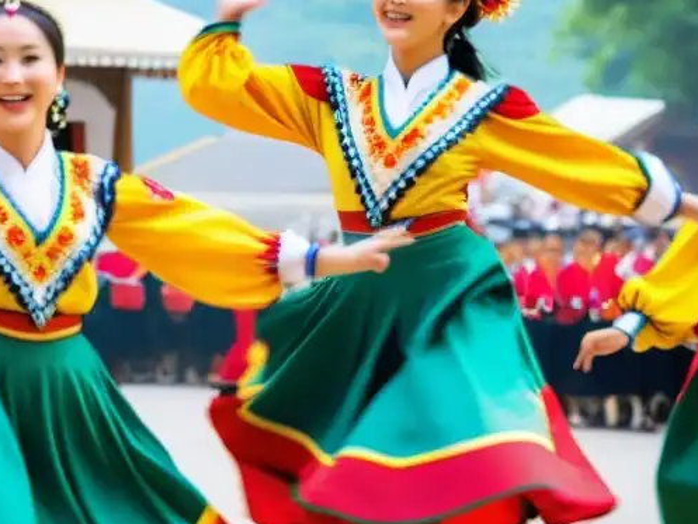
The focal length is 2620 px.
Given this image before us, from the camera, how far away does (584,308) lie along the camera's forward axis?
1846 centimetres

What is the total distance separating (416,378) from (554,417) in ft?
1.13

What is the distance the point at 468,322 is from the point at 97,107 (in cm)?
2055

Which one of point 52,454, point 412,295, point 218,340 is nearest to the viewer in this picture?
point 52,454

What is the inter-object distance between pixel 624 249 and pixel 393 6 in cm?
1251

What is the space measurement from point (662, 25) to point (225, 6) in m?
40.2

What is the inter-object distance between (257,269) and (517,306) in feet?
3.27

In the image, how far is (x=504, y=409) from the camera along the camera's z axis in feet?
20.0

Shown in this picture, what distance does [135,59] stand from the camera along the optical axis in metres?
23.7

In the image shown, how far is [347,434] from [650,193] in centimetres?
93

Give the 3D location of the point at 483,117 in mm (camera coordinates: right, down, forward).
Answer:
(328, -353, 6422)

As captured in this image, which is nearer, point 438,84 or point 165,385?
point 438,84

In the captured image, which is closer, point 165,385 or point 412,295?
point 412,295

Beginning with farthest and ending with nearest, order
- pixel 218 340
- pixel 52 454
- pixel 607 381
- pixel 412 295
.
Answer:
pixel 218 340, pixel 607 381, pixel 412 295, pixel 52 454

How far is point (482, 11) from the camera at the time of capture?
6769 mm

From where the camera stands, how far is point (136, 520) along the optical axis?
5.45 m

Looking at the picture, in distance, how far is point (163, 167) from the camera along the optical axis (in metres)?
33.2

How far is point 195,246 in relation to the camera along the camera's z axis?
18.5 feet

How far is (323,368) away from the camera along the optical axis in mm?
6424

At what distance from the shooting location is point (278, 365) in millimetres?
6547

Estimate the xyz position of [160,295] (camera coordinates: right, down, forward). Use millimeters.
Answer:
(-1601, 286, 22242)

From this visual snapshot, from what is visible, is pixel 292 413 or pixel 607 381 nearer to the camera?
pixel 292 413

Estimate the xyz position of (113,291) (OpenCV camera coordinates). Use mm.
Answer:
(-1991, 248, 22049)
